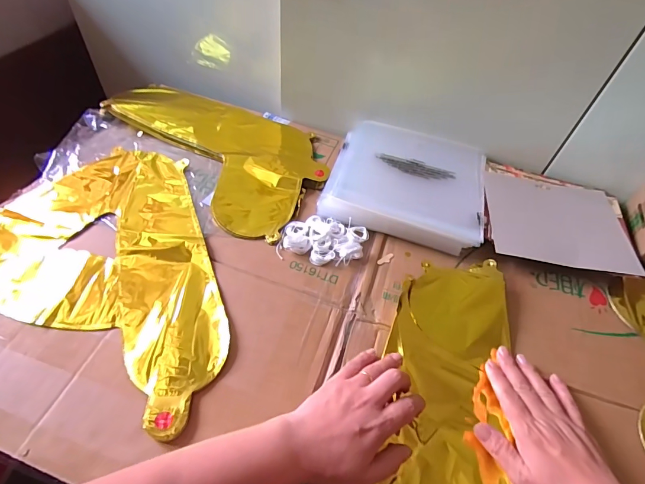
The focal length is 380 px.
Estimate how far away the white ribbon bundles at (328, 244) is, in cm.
50.1
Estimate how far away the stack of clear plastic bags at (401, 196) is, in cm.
57.1
